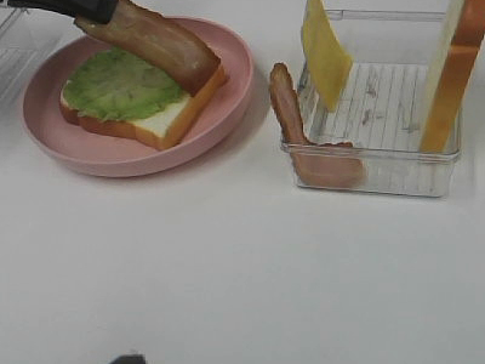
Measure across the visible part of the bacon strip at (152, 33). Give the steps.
Physical span ≈ 3.9 cm
Opposite edges: (139, 56), (162, 16)
Span in the image = √((162 − 139)² + (56 − 16)²) = 46 px
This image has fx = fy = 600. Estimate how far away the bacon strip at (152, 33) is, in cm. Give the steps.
Depth = focal length × physical span ÷ span in the image = 600 × 3.9 ÷ 46 = 50.9 cm
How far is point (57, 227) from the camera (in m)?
0.473
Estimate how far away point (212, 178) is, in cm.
49.7
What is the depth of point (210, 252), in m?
0.447
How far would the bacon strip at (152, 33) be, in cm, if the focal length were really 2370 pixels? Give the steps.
Depth = focal length × physical span ÷ span in the image = 2370 × 3.9 ÷ 46 = 200.9 cm
